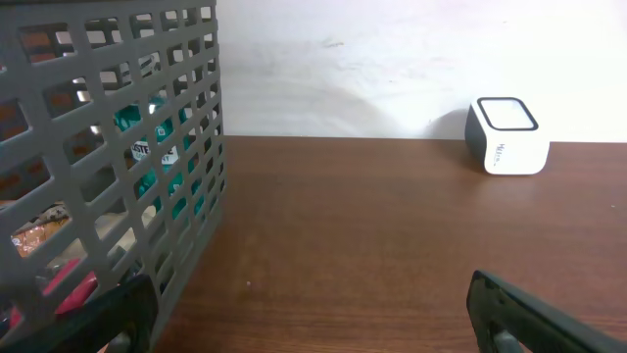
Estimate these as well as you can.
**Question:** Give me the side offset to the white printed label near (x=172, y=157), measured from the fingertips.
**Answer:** For the white printed label near (x=172, y=157): 4.2 inches left.

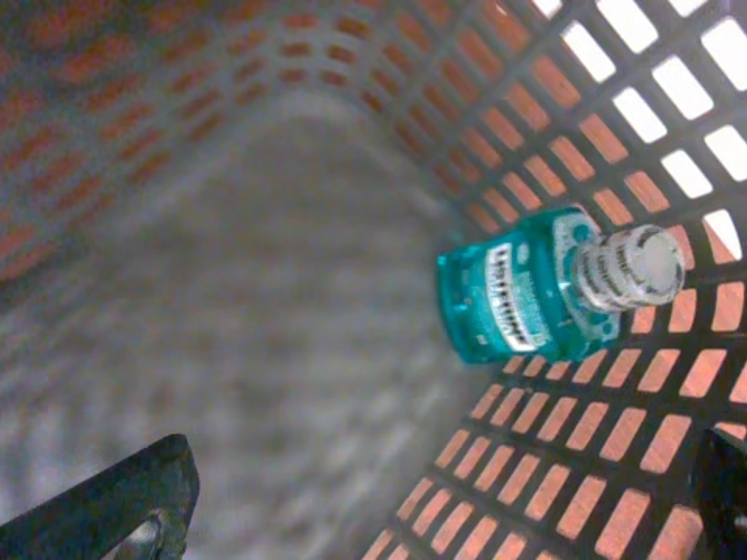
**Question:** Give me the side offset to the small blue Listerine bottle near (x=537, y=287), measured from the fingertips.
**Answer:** For the small blue Listerine bottle near (x=537, y=287): 1.7 inches right.

